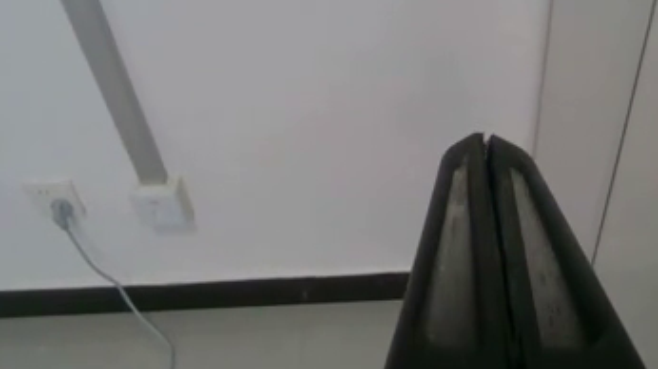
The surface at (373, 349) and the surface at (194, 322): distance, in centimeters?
28.6 centimeters
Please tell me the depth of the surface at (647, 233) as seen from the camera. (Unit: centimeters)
51.9 centimeters
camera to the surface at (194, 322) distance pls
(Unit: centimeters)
102.1 centimeters
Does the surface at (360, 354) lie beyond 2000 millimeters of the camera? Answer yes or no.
No
